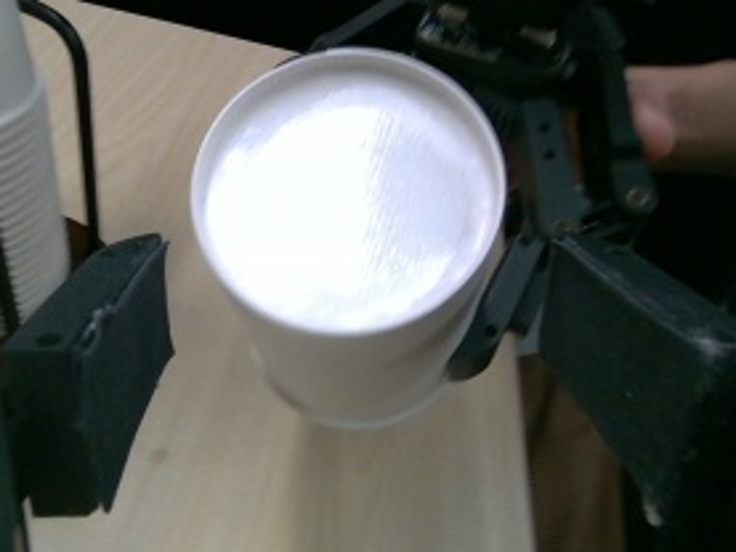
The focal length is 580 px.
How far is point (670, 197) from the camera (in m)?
0.37
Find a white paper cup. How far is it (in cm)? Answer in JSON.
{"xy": [349, 187], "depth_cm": 10.3}
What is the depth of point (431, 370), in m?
0.13
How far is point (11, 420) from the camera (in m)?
0.07
